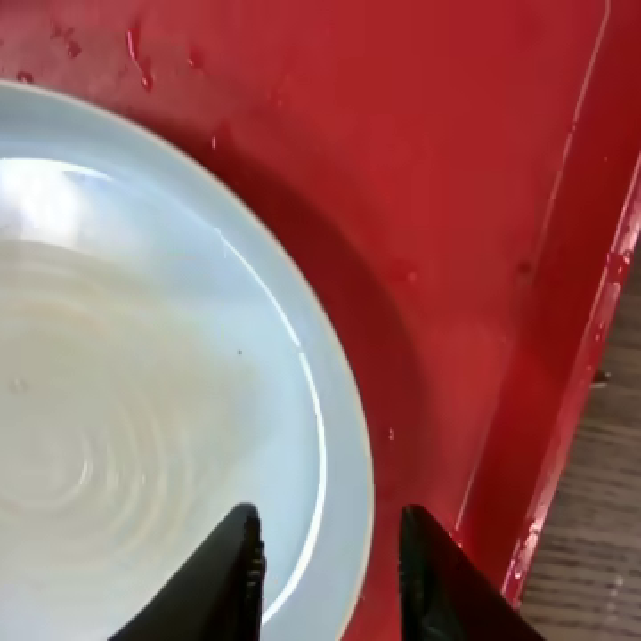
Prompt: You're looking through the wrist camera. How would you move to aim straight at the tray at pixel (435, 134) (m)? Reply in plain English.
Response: Roughly 0.024 metres to the right and 0.054 metres up.

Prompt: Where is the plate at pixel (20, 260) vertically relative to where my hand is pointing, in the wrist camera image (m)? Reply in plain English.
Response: A correction of 0.024 metres up.

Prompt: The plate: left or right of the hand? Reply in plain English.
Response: Should be left.

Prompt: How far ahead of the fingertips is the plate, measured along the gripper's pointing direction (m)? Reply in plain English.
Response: Approximately 0.065 metres.

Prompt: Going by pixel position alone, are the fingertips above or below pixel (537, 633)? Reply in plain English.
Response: The fingertips appear above pixel (537, 633) in the picture.

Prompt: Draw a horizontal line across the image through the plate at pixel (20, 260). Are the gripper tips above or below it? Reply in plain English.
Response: The gripper tips appear below the plate at pixel (20, 260) in the image.

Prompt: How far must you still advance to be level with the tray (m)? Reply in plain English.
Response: 0.066 metres ahead.

